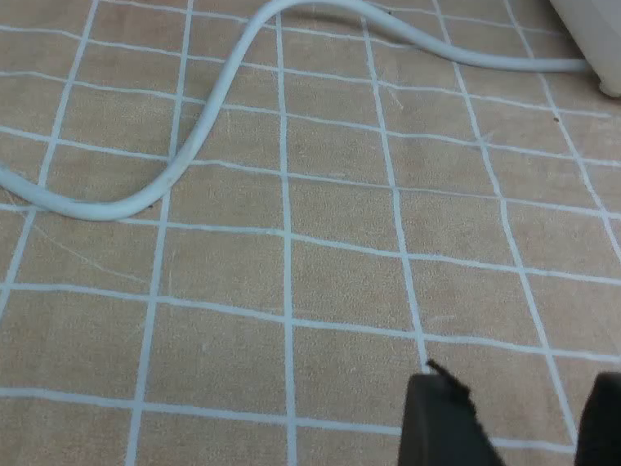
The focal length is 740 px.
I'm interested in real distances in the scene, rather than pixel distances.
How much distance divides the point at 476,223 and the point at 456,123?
0.237 feet

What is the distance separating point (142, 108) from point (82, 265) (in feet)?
0.31

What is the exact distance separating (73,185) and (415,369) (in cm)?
14.1

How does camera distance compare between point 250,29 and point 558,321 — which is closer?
point 558,321

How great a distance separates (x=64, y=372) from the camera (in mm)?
216

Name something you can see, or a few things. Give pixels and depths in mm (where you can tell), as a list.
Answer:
- cord (190, 150)
- cloth (215, 344): 240 mm

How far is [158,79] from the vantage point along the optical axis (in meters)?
0.33

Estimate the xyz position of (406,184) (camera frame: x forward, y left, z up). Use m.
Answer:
(0.331, -0.042, 0.021)

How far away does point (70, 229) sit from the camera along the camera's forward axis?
0.837ft

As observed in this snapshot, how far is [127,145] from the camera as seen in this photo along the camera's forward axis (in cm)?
29.5

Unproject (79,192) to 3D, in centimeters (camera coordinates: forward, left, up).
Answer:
(26.9, 8.6, 1.5)

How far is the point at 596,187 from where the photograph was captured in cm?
37.1

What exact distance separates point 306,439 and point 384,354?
0.05 m

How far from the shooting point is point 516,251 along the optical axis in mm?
320

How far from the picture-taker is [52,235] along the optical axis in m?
0.25

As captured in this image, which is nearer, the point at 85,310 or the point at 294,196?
the point at 85,310

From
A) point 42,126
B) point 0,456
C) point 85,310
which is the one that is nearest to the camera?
point 0,456

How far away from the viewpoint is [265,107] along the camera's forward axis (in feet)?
1.12
